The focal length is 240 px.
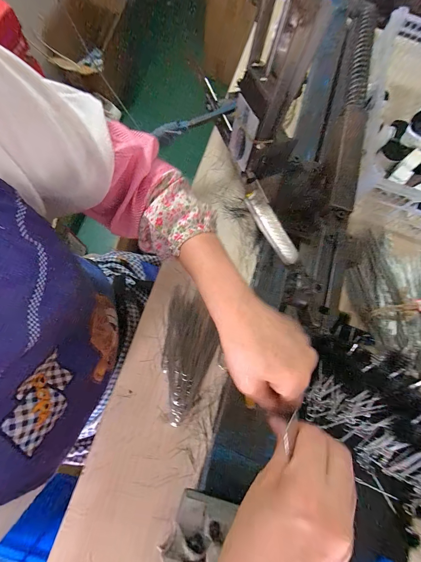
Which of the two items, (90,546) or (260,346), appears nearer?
(260,346)

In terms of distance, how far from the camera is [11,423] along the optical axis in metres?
0.178

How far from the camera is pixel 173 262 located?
0.410 metres

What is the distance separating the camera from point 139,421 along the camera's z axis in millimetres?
356

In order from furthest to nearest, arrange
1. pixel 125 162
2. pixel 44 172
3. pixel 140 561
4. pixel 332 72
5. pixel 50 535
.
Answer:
pixel 332 72 > pixel 50 535 > pixel 140 561 > pixel 125 162 > pixel 44 172

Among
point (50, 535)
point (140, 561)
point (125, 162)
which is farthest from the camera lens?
point (50, 535)

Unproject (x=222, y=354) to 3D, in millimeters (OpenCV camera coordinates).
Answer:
(19, 118, 383)

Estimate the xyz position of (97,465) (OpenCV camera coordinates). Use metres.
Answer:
(-0.162, 0.264, 0.342)

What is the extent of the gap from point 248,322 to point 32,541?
55.1 cm

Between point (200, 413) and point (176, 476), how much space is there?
8.7 centimetres

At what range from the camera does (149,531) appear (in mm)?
321

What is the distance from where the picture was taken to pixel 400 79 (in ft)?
1.701

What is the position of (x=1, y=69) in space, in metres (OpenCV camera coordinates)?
(-0.136, -0.137, 0.155)

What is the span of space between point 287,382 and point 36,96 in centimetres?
28.8

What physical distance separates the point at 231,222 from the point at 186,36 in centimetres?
31.4

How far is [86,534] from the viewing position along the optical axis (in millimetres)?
319

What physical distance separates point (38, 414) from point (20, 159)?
198 mm

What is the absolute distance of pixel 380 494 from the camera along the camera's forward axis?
0.351 meters

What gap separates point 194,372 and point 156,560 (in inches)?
9.17

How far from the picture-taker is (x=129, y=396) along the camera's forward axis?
36.1cm

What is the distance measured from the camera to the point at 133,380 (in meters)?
0.367

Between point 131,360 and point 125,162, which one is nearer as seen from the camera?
point 125,162

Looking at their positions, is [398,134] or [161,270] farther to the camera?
[398,134]
